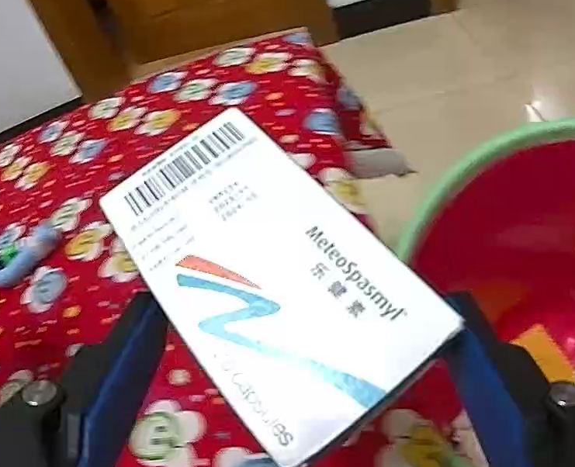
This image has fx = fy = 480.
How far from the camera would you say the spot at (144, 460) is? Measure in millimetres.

200

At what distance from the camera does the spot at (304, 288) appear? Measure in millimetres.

101

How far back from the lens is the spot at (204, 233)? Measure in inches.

4.4

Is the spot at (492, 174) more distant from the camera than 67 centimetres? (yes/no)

no

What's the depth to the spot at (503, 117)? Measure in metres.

1.086

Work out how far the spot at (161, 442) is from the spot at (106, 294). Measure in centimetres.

11.0

